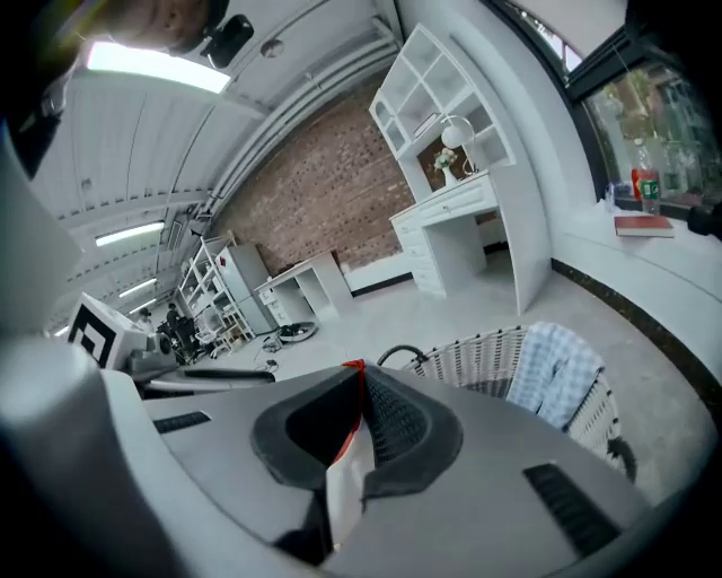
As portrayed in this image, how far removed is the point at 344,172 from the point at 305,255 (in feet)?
4.299

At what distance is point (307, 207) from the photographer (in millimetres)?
2221

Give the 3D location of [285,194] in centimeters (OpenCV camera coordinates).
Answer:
(-111.2, -129.4, 225.1)

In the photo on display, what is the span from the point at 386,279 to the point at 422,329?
1179mm

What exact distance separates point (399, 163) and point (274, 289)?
216.5 cm

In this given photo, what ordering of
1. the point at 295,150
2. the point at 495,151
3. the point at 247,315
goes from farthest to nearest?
the point at 247,315, the point at 295,150, the point at 495,151

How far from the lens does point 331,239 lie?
2.290m

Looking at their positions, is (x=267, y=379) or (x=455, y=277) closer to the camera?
(x=267, y=379)

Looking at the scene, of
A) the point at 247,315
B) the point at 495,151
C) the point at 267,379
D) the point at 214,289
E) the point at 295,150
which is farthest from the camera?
the point at 214,289

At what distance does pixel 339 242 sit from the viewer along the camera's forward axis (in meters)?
2.268

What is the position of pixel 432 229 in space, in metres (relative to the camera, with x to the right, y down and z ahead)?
(0.521, -0.387, 1.176)

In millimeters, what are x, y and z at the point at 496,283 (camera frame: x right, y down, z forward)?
(1015, 10, 1093)

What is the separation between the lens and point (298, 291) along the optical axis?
8.519 ft

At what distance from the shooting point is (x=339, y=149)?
1798 millimetres

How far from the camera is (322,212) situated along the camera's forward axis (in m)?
2.188

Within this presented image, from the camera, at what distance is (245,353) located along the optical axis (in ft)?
6.970

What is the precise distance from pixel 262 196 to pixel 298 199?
760 mm

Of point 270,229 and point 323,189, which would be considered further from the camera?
point 270,229

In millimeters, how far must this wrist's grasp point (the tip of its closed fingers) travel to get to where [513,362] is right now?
397

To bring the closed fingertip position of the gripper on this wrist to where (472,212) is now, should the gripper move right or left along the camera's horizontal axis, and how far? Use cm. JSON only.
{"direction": "right", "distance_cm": 55.7}

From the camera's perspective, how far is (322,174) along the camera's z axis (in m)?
1.984

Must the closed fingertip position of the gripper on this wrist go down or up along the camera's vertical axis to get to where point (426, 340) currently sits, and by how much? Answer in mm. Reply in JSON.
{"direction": "down", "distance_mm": 294}

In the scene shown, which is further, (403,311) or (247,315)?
(247,315)

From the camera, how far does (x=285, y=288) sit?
2.404 m

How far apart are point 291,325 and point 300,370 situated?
2.737ft

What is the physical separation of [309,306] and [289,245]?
1027 mm

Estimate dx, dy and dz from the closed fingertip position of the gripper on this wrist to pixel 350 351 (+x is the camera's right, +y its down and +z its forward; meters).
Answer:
(-0.077, 0.461, 1.115)
